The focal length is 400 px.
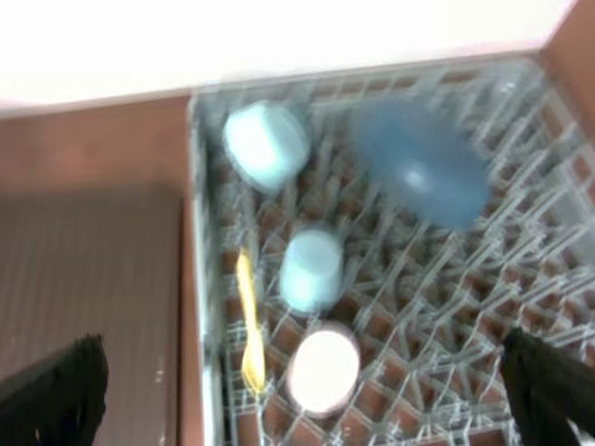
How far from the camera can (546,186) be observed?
0.569m

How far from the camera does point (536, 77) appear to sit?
0.561m

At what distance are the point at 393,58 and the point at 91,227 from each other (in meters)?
0.559

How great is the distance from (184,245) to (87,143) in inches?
9.73

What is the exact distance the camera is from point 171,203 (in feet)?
1.848

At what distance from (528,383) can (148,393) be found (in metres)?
0.447

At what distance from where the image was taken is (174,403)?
438 millimetres

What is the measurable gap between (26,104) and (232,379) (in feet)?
1.813

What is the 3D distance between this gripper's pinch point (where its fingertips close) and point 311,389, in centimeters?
28.6

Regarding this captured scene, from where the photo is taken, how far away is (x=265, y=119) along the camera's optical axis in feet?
1.587

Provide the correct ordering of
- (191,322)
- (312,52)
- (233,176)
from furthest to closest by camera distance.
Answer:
(312,52) > (233,176) > (191,322)

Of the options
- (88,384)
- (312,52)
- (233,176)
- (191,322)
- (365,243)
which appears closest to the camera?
(88,384)

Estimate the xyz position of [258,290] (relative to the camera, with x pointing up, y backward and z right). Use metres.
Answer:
(-0.083, -0.497, -0.048)

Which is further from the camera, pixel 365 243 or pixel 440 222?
pixel 365 243

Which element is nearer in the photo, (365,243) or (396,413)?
(396,413)

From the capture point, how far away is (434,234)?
1.720ft

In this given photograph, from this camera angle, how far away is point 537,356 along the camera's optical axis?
0.083 m

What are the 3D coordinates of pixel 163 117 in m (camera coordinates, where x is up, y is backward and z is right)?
(0.170, -0.642, -0.215)

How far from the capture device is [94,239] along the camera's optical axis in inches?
21.11

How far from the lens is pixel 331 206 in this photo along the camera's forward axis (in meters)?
0.552

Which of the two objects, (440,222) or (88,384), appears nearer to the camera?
(88,384)

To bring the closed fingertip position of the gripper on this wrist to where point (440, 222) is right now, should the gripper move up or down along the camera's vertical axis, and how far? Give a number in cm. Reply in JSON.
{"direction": "up", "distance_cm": 3.5}

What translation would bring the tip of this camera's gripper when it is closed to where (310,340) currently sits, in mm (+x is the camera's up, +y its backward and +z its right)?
(-76, -283, 13)

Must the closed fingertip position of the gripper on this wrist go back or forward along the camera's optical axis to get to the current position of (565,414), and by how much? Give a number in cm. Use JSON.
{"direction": "back", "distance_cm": 2.0}

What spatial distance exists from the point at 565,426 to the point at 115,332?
0.488 meters

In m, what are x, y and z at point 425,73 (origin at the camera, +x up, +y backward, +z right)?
(0.224, -0.602, 0.193)

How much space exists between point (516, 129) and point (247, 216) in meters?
0.410
